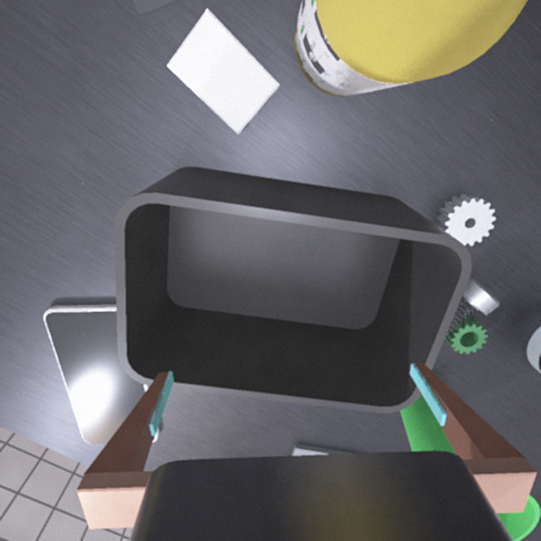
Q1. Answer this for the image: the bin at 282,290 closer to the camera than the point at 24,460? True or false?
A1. true

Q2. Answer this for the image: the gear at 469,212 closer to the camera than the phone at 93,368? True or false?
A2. true

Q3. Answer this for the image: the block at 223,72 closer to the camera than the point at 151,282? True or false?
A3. true

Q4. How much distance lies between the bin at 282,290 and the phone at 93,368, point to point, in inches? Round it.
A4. 7 inches

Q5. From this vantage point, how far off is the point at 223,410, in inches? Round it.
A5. 13 inches

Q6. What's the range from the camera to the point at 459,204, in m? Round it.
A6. 0.25 metres

